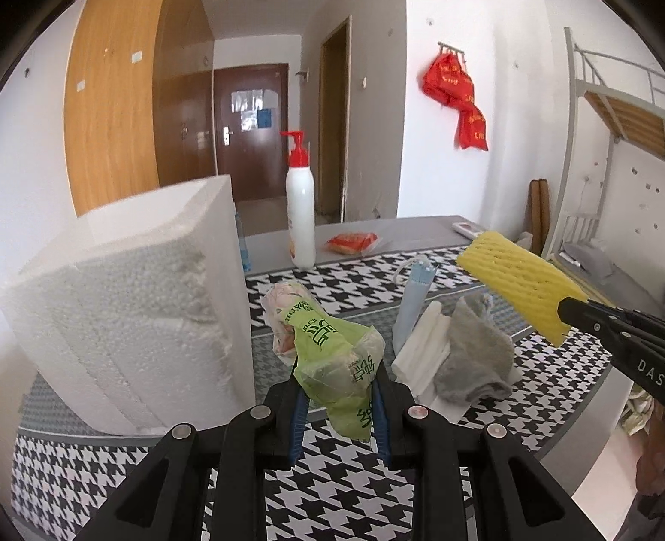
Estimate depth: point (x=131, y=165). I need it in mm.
956 millimetres
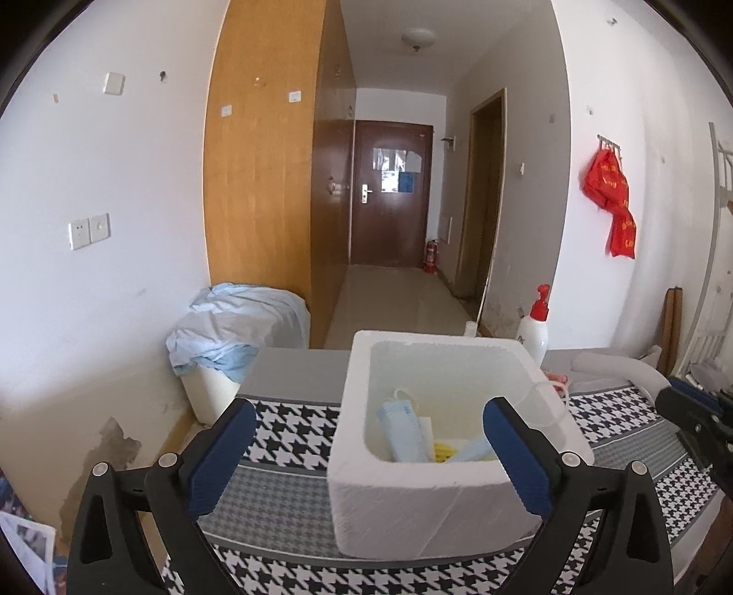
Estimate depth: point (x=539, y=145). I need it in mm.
1226 millimetres
